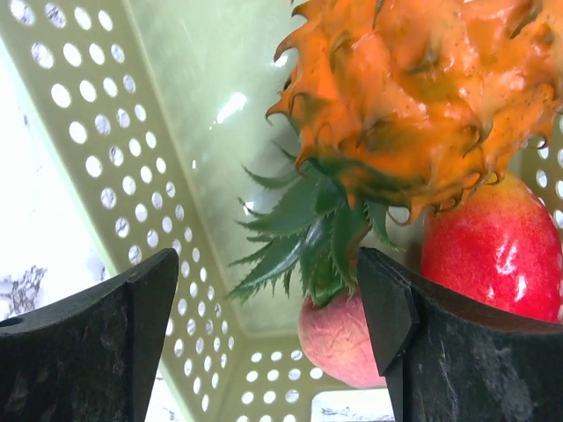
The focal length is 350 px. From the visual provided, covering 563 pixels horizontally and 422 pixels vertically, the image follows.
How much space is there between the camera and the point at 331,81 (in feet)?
0.345

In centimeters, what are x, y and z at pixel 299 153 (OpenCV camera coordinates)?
(0.6, -2.1, 12.5)

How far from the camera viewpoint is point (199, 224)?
22.5 centimetres

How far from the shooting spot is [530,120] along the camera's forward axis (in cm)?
9.5

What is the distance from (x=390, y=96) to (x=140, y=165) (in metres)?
0.131

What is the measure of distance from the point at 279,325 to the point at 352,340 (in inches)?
3.96

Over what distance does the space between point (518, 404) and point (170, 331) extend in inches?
6.40

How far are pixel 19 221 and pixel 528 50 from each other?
0.313 meters

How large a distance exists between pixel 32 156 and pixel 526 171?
29.8 centimetres

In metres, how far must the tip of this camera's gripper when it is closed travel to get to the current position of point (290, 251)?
0.022

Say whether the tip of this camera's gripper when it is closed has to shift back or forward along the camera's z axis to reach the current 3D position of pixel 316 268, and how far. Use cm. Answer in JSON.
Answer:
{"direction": "forward", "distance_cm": 2.6}

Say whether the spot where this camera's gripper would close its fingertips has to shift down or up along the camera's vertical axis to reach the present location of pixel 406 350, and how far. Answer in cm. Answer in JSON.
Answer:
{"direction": "down", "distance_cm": 1.9}

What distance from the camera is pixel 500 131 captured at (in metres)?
0.095

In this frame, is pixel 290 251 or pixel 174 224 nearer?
pixel 290 251

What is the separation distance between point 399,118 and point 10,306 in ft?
1.159

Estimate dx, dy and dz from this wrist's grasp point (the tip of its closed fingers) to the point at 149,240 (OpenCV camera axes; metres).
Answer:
(-0.061, -0.004, 0.027)

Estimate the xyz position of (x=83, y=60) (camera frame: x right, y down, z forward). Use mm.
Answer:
(-88, -67, 150)

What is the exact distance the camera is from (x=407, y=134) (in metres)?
0.097

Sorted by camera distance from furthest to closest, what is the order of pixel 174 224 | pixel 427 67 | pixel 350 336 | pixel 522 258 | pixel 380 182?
1. pixel 174 224
2. pixel 350 336
3. pixel 522 258
4. pixel 380 182
5. pixel 427 67

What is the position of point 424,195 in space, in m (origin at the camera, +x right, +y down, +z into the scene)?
(0.045, -0.005, 0.109)

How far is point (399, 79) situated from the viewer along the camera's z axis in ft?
0.306

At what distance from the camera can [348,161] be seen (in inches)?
4.31

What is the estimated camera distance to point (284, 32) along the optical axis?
0.575 ft

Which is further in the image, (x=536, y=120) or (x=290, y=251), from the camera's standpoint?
(x=290, y=251)

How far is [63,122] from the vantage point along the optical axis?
0.137m

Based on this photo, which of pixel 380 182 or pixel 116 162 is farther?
pixel 116 162

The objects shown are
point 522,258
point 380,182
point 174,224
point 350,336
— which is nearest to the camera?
point 380,182
